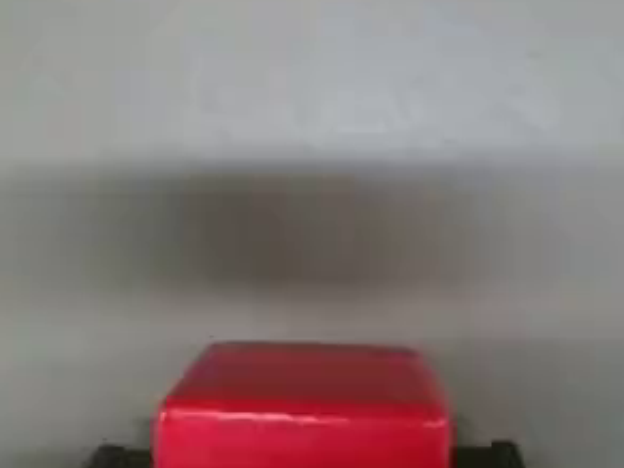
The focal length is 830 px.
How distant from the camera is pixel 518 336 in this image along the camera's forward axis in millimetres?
184

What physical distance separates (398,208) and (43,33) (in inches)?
3.41

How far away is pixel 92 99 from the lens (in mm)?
183

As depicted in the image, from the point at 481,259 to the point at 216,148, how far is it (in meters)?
0.06

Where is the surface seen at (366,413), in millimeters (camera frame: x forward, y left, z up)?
(124, -8, -27)

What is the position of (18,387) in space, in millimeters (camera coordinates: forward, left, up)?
(188, 65, -34)

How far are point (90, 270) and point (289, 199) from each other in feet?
0.15

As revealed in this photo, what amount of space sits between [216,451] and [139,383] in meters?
0.07

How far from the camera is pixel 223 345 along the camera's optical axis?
180 mm

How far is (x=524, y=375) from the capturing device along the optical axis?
0.607 feet

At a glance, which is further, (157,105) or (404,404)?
(157,105)

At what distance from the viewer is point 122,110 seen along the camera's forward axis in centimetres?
18.3

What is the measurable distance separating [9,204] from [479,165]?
0.10m

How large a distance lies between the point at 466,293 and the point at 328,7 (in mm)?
70

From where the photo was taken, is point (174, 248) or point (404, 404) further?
point (174, 248)

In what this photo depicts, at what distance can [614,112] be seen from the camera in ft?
0.59

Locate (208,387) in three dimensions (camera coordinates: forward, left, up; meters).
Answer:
(0.134, 0.016, -0.025)

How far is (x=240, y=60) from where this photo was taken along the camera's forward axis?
18.2cm

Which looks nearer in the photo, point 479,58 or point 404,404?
point 404,404

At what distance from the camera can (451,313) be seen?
0.605 feet

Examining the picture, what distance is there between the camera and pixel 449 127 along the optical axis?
0.18 meters
